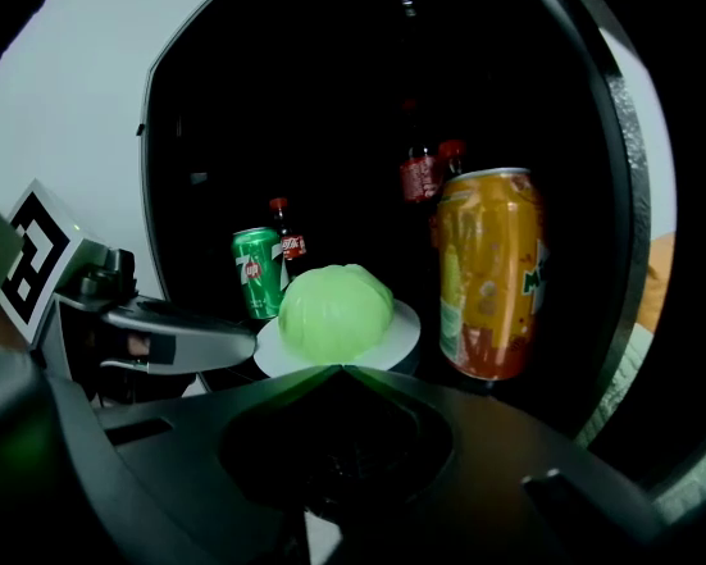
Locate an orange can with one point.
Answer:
(487,273)

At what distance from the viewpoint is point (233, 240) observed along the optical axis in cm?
20.6

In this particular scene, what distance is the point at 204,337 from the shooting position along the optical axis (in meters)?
0.106

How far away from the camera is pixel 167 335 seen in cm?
8.3

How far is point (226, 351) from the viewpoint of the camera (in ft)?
0.406

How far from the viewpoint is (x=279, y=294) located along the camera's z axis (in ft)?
0.747

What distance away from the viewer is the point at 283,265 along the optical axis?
0.775ft
